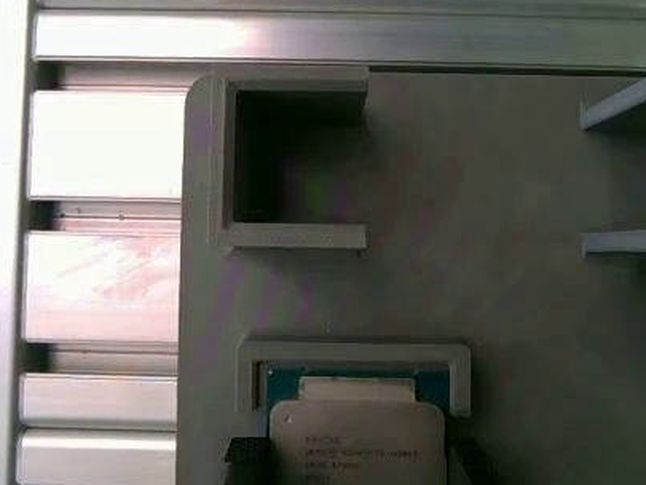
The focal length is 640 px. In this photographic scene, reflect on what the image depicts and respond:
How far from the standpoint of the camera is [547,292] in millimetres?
170

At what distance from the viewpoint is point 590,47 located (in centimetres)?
17.6

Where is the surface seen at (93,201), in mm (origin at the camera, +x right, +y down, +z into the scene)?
(-65, -12, 179)

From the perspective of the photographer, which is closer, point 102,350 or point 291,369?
point 291,369

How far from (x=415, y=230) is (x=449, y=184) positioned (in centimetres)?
1.5

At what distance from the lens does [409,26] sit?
17.6cm

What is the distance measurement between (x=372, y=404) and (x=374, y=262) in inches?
1.46

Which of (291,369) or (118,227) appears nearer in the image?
(291,369)

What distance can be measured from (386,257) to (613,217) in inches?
2.44

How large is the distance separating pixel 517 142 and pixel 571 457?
0.085 metres

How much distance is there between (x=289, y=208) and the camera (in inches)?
6.70

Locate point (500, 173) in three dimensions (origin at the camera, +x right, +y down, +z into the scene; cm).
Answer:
(4.8, -1.9, 17.0)

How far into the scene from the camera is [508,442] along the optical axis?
0.557ft

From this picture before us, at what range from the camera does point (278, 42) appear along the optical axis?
0.580 ft

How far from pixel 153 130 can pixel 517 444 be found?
131 mm

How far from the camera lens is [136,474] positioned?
17.7 cm

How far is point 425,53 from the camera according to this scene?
0.176 meters

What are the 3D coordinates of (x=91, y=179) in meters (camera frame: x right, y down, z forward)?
(-0.065, -0.018, 0.177)

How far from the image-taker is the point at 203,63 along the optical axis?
178mm

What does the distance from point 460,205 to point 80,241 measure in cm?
10.5
